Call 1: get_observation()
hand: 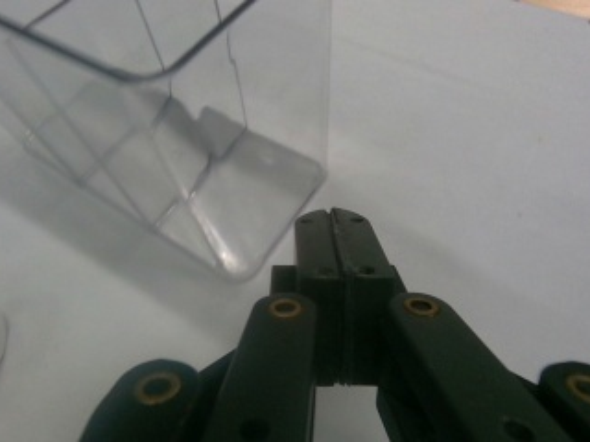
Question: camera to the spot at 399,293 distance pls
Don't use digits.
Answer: Seventy-five millimetres

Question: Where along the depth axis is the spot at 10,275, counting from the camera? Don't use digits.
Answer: One hundred forty-four millimetres

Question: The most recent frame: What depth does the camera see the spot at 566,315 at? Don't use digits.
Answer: One hundred twenty-five millimetres

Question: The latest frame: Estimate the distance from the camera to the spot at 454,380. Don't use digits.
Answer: Fifty-four millimetres

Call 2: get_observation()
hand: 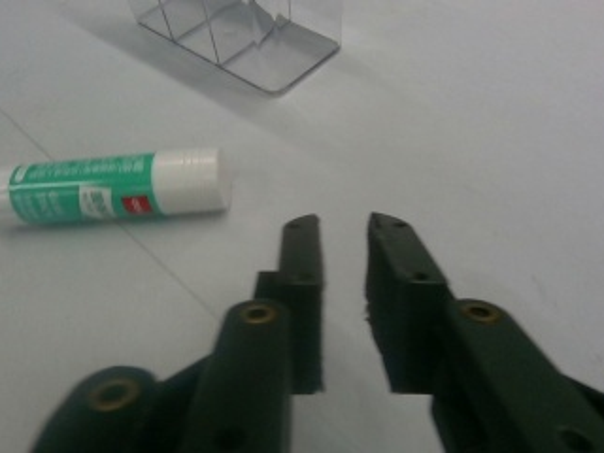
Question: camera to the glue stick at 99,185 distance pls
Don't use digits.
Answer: One hundred fifty-eight millimetres

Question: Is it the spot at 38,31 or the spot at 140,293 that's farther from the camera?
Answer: The spot at 38,31

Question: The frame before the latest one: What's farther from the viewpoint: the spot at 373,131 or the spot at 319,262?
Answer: The spot at 373,131

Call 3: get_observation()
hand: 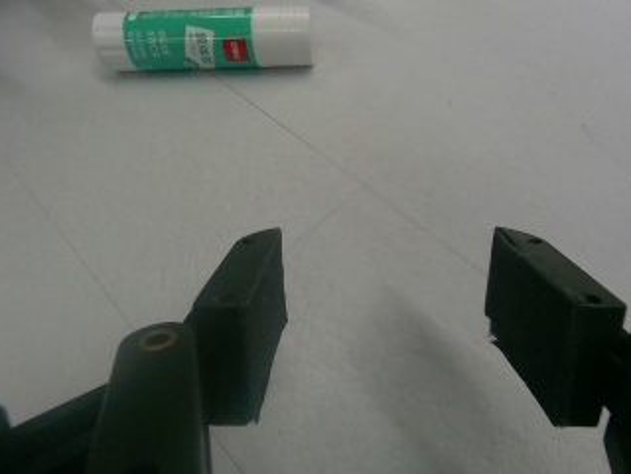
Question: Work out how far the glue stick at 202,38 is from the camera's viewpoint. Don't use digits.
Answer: One hundred ninety-one millimetres

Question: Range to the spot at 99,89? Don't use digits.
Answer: Two hundred eight millimetres

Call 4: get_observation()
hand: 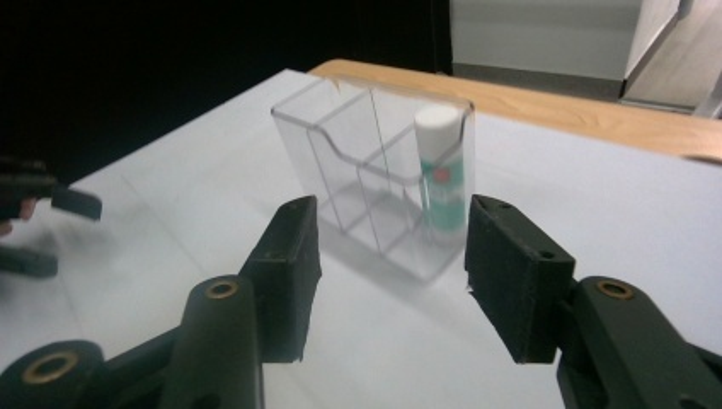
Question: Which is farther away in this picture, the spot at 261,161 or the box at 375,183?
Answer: The spot at 261,161

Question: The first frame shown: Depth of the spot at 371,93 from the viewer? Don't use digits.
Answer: One hundred seventy-nine millimetres

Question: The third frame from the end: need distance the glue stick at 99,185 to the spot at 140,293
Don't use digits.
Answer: Forty-four millimetres

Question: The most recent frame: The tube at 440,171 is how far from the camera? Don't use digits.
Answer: One hundred ninety-five millimetres

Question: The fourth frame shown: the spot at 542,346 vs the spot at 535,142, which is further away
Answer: The spot at 535,142

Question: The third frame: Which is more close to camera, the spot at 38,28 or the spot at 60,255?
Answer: The spot at 60,255

